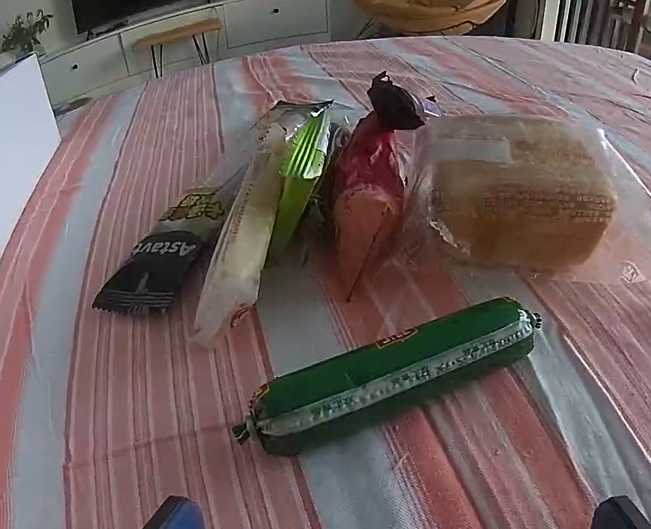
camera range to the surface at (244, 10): 92.9 in.
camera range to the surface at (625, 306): 6.5 in.
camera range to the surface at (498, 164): 6.7 in.
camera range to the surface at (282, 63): 18.7 in.
